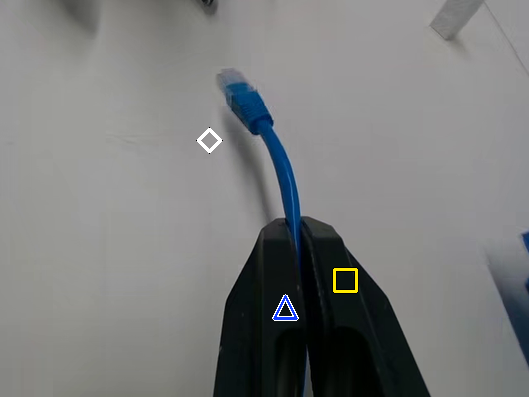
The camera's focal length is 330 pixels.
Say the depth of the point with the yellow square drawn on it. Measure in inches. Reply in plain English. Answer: From the lens, the point with the yellow square drawn on it is about 2.6 inches away.
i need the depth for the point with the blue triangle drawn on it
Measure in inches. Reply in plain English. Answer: The estimated depth of the point with the blue triangle drawn on it from the camera is 2.4 inches.
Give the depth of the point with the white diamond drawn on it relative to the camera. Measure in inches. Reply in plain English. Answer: The camera sees the point with the white diamond drawn on it at a depth of 6.0 inches.
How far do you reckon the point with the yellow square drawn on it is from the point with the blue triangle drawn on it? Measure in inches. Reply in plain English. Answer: A string stretched from the point with the yellow square drawn on it to the point with the blue triangle drawn on it would measure 0.6 inches.
